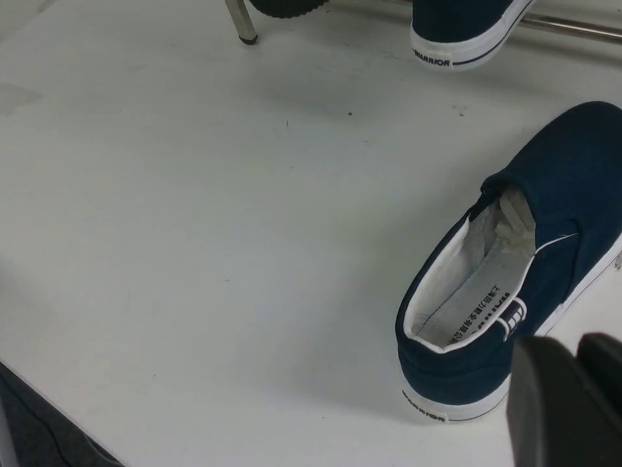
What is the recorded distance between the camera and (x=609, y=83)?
1.633ft

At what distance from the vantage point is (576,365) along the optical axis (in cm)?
9.8

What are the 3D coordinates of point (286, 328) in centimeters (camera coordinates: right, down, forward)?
(-1.8, 7.1, 43.8)

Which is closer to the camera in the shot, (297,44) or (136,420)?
(136,420)

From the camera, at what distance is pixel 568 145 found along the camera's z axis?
38.6cm

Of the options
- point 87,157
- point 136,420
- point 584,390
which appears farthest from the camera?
point 87,157

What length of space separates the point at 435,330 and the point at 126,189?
0.355m

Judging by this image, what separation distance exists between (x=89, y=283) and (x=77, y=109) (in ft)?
0.891

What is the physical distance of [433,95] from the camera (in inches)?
21.51

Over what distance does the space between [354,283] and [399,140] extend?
0.152 m

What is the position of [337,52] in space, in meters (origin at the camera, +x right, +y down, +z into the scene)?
(0.029, -0.191, 0.626)

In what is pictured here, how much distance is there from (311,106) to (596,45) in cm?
26.6

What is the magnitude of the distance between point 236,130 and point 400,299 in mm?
270

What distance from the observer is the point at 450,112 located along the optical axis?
20.77 inches

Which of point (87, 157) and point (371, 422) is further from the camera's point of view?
point (87, 157)

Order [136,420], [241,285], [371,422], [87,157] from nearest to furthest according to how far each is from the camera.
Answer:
[371,422] → [136,420] → [241,285] → [87,157]

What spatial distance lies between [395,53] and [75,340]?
15.88 inches

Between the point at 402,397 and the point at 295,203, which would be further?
the point at 295,203

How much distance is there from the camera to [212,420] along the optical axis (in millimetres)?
409

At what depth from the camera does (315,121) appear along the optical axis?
0.571 metres

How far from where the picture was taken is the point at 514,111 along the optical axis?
508 millimetres

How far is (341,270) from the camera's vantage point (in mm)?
456

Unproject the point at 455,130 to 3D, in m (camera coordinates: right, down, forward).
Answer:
(0.127, -0.090, 0.512)
